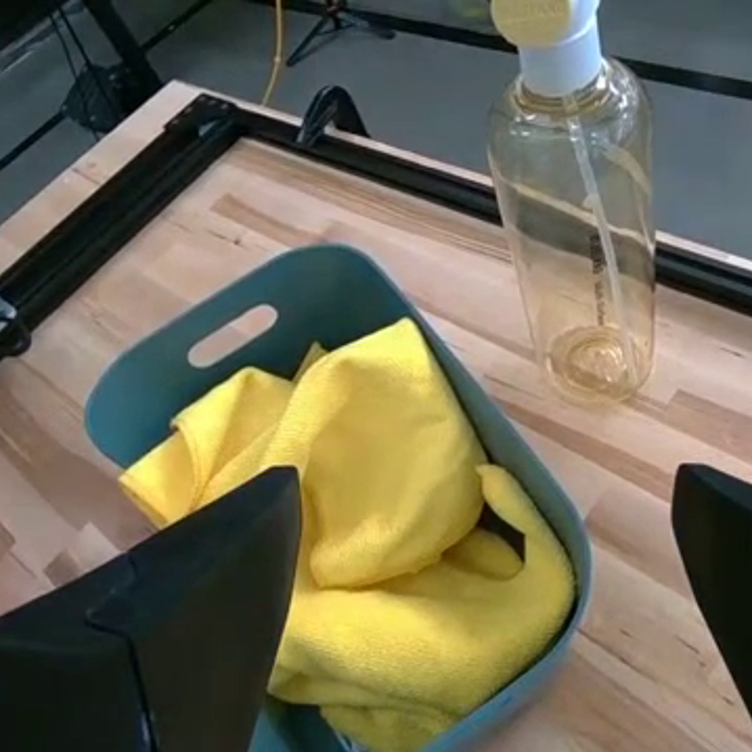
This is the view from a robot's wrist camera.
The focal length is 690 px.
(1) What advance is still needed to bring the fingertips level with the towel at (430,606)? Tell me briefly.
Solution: The towel at (430,606) is 17.6 cm ahead.
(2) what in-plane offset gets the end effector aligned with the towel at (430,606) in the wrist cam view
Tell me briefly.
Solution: Go 1.2 cm left and 16.4 cm down.
